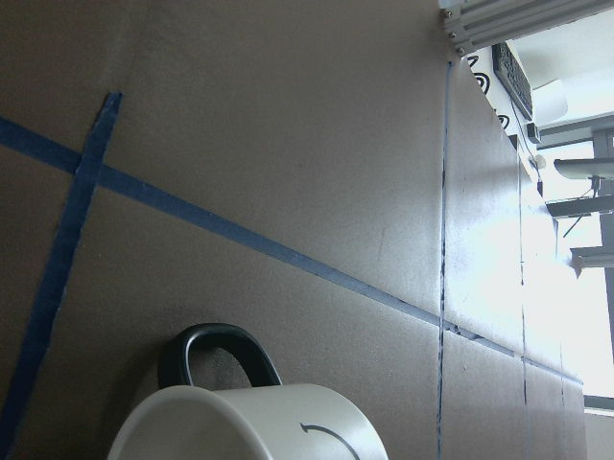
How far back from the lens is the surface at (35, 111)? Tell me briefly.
From where the picture was taken, the surface at (35, 111) is about 174 mm away.
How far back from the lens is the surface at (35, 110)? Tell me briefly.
From where the picture was taken, the surface at (35, 110) is about 174 mm away.
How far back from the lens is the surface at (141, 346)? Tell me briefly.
From where the picture was taken, the surface at (141, 346) is about 201 mm away.
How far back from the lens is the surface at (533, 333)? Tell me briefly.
From where the picture was taken, the surface at (533, 333) is about 835 mm away.
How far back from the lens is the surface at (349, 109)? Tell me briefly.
From where the picture was taken, the surface at (349, 109) is about 368 mm away.
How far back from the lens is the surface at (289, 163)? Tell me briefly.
From where the picture was taken, the surface at (289, 163) is about 298 mm away.
